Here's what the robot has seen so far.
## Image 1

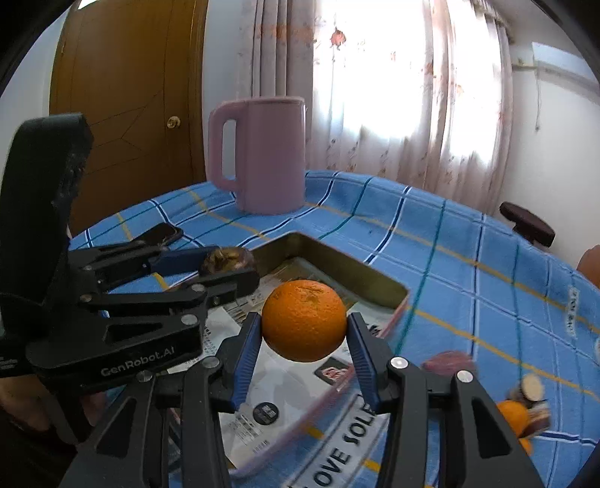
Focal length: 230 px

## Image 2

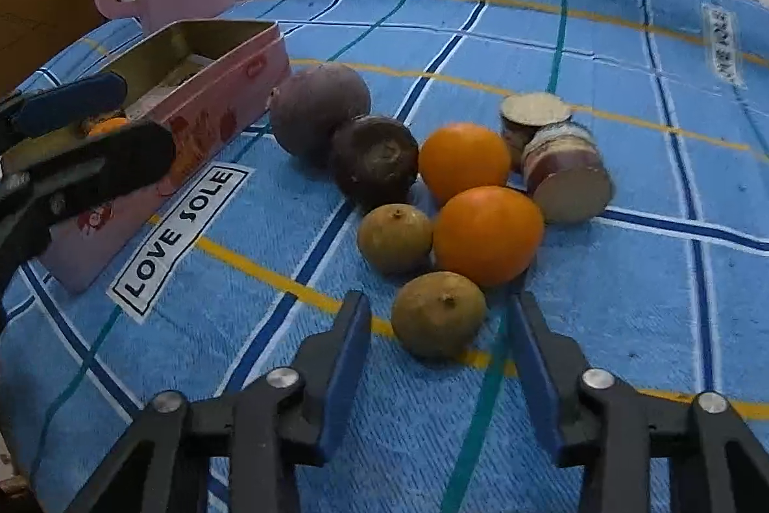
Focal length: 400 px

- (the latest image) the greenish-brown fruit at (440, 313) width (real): 27 millimeters.
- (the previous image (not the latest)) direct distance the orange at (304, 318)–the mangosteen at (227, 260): 73 millimeters.
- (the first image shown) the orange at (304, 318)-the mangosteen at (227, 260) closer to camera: The orange.
